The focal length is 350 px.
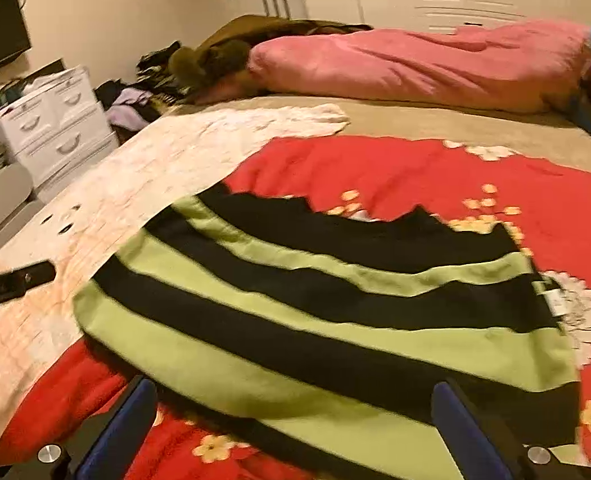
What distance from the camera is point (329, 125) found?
2.215 ft

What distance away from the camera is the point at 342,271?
0.928 ft

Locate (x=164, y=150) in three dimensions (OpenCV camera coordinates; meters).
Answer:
(-0.302, -0.216, 0.747)

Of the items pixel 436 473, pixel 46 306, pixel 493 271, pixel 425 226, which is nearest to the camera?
pixel 436 473

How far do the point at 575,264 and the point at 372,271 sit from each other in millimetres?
220

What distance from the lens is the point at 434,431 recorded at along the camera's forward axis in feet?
0.57

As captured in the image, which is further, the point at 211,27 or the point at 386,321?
the point at 211,27

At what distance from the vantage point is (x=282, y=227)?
0.35m

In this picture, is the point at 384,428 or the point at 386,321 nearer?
the point at 384,428

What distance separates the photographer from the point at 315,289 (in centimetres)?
27.3

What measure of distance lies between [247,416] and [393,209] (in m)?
0.27

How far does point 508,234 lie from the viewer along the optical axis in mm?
242

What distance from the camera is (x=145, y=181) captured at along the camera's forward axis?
2.035ft

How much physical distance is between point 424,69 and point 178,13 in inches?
100.87

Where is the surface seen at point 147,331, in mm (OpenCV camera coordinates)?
(-123, 73, 258)

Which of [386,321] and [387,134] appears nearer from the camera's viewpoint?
[386,321]

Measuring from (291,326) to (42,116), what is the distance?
163.6 centimetres

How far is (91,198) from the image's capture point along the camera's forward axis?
0.64 metres

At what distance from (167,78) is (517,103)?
7.030 ft

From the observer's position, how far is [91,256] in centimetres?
45.5

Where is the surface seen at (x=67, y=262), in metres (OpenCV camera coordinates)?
(-0.358, 0.023, 0.458)

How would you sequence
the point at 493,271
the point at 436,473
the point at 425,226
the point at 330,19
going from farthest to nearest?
the point at 330,19
the point at 425,226
the point at 493,271
the point at 436,473

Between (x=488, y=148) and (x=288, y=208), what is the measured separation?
12.67 inches
